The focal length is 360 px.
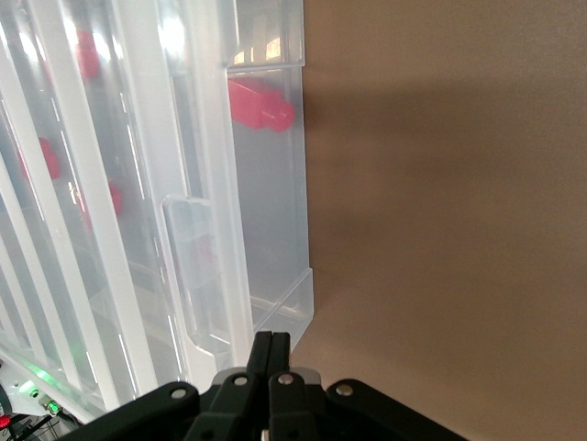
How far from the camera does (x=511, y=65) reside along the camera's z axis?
22.3 cm

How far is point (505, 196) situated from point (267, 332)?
197 millimetres

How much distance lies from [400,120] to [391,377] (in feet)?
0.820

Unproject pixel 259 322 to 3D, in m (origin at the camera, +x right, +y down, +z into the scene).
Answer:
(-0.031, 0.083, 0.296)

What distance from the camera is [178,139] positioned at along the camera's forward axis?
160mm

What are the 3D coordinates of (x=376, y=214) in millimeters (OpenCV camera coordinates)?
(69, -6, 305)

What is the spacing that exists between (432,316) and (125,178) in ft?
0.875

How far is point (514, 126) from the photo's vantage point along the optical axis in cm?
23.4

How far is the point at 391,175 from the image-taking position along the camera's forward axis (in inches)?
11.29

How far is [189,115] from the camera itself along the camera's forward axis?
0.501 feet

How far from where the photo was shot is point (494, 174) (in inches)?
9.79

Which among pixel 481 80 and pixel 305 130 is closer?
pixel 481 80

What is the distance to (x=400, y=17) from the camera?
0.246 m

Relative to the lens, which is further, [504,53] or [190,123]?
[504,53]

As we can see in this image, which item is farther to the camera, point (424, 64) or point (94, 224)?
point (424, 64)

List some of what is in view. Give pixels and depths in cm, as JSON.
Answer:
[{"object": "lid", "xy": [197, 277], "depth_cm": 19.1}, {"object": "block", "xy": [259, 105], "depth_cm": 27.1}]

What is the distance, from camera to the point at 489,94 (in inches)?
9.23

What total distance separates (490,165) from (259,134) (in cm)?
17.0
